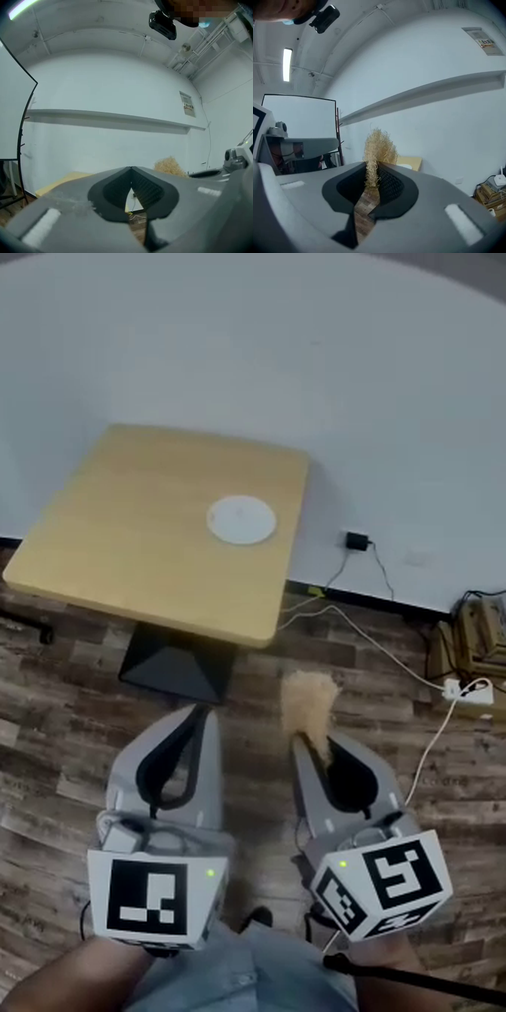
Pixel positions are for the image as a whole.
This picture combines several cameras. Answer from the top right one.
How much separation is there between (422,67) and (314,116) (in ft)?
4.824

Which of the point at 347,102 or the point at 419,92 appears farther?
the point at 347,102

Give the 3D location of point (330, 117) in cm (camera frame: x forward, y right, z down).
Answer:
(102.8, -77.5, -14.4)

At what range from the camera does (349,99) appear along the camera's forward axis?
4.143 feet

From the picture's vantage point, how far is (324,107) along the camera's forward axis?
965mm

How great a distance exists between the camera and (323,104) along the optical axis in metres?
0.953

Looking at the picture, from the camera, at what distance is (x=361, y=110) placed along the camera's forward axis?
1.198 metres

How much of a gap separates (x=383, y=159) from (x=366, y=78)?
1.238 metres

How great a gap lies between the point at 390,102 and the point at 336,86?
62.96 inches

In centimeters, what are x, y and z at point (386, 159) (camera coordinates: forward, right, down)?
(11.2, 1.2, 5.2)

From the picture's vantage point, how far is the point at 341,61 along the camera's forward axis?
1.422 metres

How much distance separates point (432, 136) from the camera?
0.706 meters

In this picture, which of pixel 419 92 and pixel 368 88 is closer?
pixel 419 92

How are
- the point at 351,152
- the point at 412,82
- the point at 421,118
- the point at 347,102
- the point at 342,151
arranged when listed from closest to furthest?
the point at 412,82
the point at 421,118
the point at 347,102
the point at 351,152
the point at 342,151

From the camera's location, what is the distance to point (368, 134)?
122.4cm

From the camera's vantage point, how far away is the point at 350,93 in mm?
1255

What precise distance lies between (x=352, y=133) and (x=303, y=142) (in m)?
1.443
